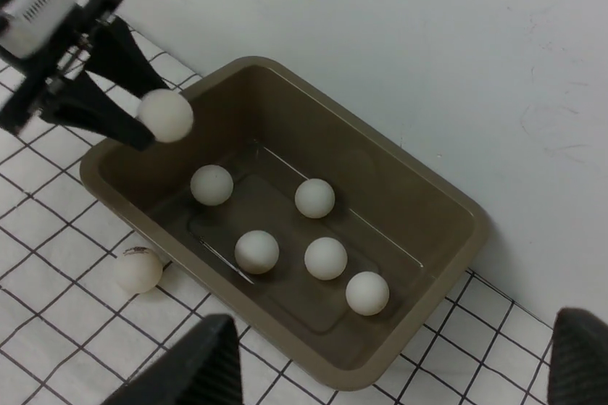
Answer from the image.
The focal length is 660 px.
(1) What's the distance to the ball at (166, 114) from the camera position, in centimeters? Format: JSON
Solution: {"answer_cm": 48.6}
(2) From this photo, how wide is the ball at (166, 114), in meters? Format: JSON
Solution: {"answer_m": 0.041}
